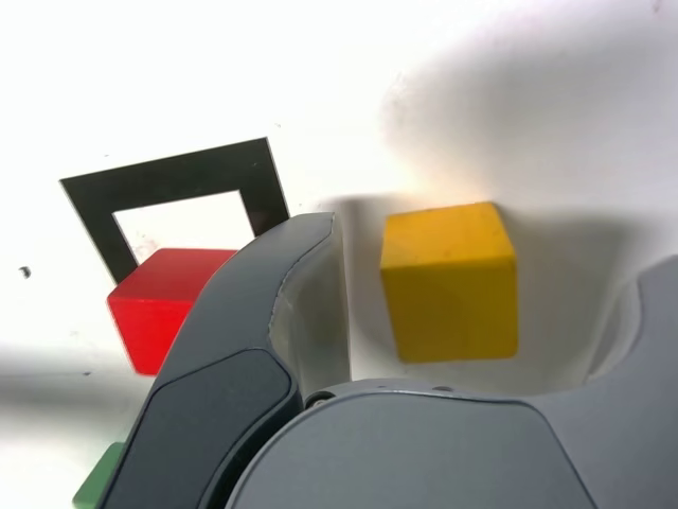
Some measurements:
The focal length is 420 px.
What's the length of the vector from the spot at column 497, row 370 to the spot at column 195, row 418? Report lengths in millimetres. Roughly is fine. 164
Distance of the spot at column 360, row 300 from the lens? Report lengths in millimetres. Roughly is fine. 185
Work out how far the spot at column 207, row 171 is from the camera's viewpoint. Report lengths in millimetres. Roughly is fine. 165
